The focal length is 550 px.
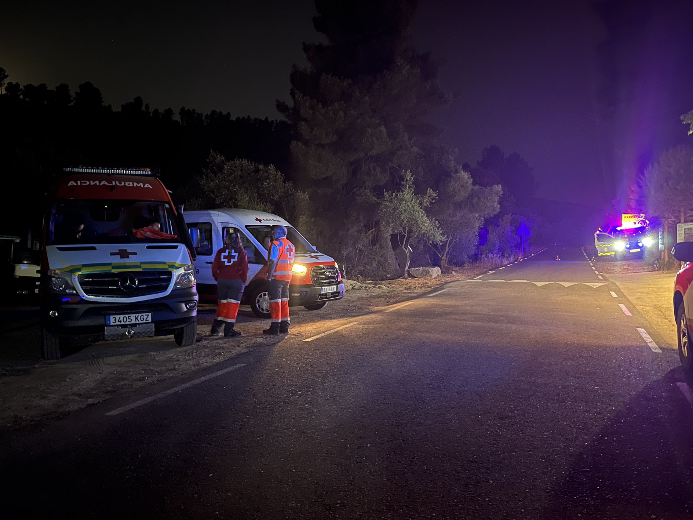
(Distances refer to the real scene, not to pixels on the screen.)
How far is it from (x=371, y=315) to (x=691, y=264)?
676cm

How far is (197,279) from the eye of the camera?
471 inches

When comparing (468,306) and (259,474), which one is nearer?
(259,474)

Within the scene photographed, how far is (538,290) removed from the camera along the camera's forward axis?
1666 centimetres

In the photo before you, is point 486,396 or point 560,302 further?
point 560,302

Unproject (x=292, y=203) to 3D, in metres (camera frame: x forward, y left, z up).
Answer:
(23.43, 2.30, 2.43)

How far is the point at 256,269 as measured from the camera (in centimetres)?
1150

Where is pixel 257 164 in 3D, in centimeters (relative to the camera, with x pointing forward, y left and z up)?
(2829, 460, 496)

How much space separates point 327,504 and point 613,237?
39.5 m

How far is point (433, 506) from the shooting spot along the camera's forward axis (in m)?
3.16

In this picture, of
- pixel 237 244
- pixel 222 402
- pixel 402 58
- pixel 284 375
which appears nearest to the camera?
pixel 222 402

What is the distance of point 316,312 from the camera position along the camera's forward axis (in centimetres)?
1276

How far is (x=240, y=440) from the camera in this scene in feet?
13.9

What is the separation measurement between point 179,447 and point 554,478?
2.67 metres

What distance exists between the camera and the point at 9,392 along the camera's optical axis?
230 inches

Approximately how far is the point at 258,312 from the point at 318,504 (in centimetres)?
824

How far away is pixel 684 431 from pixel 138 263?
6.51 metres

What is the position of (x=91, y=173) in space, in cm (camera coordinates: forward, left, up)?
(866, 402, 137)

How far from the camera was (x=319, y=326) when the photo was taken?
10.3 metres

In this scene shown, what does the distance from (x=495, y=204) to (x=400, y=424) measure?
93.8ft

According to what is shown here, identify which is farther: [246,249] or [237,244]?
[246,249]

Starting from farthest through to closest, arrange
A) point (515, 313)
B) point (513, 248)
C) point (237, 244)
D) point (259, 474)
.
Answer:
point (513, 248), point (515, 313), point (237, 244), point (259, 474)

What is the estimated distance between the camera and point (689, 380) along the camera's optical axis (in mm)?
5864
